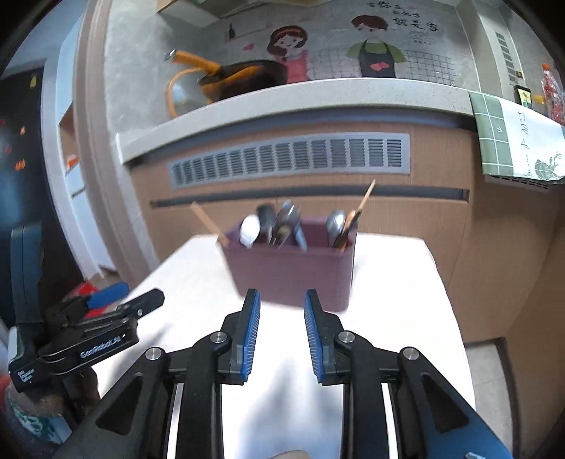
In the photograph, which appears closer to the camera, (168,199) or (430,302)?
(430,302)

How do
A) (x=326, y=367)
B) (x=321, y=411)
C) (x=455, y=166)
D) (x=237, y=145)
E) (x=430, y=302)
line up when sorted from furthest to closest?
1. (x=237, y=145)
2. (x=455, y=166)
3. (x=430, y=302)
4. (x=321, y=411)
5. (x=326, y=367)

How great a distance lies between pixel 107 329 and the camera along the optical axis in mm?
114

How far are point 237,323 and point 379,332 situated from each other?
223mm

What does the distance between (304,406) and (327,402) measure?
2.4 cm

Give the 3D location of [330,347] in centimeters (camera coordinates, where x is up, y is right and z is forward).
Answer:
(-4.0, 1.8, 7.3)

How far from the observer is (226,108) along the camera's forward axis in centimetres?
38.5

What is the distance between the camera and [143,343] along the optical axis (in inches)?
10.28

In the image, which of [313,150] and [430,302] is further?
[313,150]

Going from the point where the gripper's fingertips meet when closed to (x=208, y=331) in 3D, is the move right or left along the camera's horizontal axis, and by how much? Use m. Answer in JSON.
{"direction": "left", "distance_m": 0.106}

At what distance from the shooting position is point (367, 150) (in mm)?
372

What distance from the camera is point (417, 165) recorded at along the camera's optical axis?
0.349m

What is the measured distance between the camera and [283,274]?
0.278m

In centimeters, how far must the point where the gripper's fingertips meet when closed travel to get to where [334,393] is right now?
14.4

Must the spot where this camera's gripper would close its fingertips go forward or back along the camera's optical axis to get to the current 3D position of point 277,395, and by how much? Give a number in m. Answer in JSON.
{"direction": "forward", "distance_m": 0.059}

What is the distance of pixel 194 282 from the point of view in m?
0.397

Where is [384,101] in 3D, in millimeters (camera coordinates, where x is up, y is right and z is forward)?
(244, 182, 296)

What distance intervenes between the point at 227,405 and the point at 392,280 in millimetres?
298

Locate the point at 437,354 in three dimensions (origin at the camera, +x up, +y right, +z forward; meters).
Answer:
(-0.137, 0.186, 0.182)

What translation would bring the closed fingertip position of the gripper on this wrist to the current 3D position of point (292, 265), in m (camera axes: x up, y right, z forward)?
(0.005, 0.013, 0.135)

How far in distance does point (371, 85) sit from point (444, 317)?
391mm

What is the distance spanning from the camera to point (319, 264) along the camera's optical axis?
24.9 cm

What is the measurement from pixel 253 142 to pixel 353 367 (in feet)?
1.496

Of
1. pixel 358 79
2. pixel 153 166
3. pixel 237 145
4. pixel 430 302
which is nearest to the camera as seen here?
pixel 430 302

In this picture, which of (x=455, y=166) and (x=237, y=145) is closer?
(x=455, y=166)

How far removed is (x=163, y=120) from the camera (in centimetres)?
67.6

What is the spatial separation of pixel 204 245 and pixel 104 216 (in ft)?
1.270
